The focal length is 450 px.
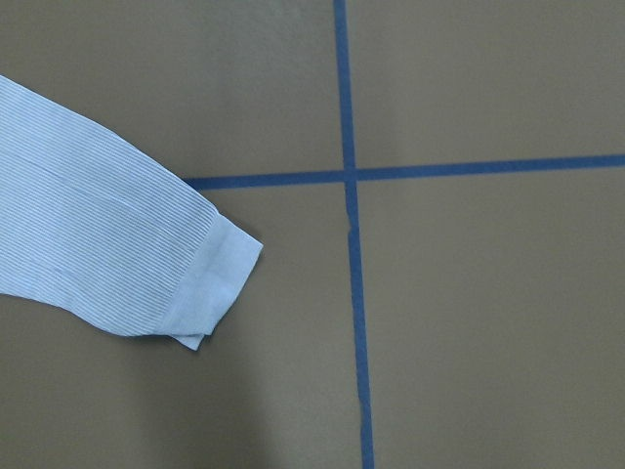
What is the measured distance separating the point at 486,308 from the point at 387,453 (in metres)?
0.145

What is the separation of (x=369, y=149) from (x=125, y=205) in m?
0.200

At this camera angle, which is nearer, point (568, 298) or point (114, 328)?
point (114, 328)

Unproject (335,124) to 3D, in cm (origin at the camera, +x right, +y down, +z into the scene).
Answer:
(1.8, -8.8, 36.8)

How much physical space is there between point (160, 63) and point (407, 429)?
1.170 feet

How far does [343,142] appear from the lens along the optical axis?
368 millimetres

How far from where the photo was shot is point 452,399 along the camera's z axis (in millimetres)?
372

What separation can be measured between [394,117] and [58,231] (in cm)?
28.4

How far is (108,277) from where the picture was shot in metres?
0.355

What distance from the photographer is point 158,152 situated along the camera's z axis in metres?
0.361

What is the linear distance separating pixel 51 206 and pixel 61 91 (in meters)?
0.092

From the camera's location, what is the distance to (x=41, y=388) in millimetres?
354

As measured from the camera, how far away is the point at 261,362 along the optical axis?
1.196ft

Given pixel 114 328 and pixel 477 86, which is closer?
pixel 114 328

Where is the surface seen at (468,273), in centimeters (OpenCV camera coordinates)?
(12.8, 3.3, 37.3)

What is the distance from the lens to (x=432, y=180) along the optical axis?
14.64 inches

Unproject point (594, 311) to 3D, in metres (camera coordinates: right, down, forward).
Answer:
(0.236, 0.066, 0.379)

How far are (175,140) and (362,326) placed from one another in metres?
0.213

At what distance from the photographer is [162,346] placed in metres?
0.361

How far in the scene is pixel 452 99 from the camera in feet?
1.224
